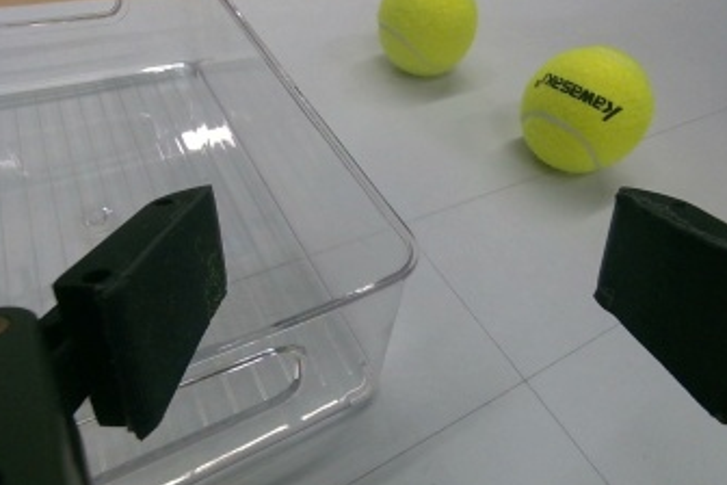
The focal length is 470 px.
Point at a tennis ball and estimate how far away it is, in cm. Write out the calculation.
Location: (587, 96)
Edges: (544, 66), (628, 150)
Span in pixels = √((628 - 544)² + (150 - 66)²) = 119 px
True span ≈ 6.2 cm
Depth = focal length × true span / span in pixels = 470 × 6.2 / 119 = 24.5 cm
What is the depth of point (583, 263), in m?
0.227
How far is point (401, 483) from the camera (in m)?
0.150
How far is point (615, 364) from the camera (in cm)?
19.1
